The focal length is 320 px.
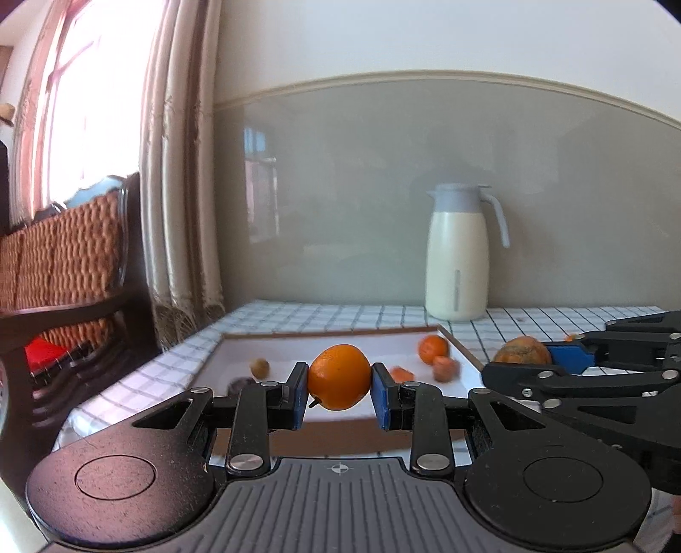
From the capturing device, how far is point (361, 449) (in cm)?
26.9

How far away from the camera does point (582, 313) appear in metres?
0.59

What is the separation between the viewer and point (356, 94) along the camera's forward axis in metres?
0.66

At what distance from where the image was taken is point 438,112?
630mm

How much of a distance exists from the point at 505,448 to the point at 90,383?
0.87 m

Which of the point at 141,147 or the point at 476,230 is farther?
the point at 141,147

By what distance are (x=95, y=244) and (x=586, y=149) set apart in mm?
1387

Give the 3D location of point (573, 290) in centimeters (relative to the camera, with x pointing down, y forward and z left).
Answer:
(-1.0, 64.1, -58.4)

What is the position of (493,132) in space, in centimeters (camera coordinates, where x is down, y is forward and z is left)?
(-37.5, 61.1, -35.6)

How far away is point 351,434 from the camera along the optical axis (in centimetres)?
26.3

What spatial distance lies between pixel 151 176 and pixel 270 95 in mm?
372

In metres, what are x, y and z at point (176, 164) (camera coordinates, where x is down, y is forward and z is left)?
(-0.317, 0.662, 0.401)

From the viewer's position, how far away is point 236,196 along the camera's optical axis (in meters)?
0.79

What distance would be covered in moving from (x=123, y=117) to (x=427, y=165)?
1.20 m

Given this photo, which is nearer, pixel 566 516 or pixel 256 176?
pixel 566 516

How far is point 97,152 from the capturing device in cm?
101.6

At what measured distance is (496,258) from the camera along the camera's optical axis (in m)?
0.68

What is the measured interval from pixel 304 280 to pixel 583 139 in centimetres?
81.5

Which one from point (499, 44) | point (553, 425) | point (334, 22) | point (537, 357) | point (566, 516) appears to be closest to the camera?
point (566, 516)

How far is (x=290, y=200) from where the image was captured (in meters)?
0.76

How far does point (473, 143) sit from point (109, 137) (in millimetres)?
1388

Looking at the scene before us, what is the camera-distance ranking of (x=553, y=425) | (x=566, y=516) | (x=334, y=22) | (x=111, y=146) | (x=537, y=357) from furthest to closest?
(x=111, y=146), (x=334, y=22), (x=537, y=357), (x=553, y=425), (x=566, y=516)

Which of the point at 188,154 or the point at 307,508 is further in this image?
the point at 188,154
